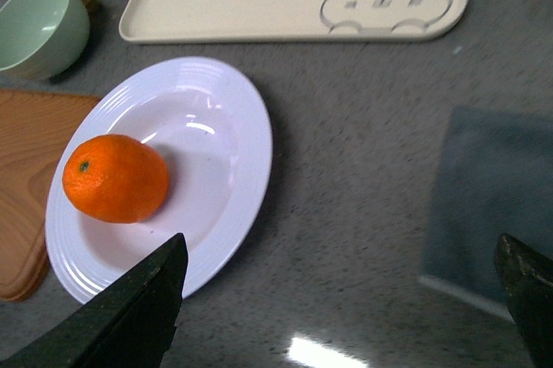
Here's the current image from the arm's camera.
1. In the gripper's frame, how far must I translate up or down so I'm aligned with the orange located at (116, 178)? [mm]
down 83 millimeters
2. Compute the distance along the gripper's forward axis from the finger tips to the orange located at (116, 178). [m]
0.159 meters
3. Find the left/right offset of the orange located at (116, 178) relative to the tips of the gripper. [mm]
left 147 millimeters
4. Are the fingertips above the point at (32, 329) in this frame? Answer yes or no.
yes
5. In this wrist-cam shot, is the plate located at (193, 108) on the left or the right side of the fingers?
left
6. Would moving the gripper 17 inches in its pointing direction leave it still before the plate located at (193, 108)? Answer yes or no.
no
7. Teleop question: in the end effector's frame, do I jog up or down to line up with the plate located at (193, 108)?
down
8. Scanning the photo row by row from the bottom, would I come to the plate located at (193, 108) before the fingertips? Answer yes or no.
no
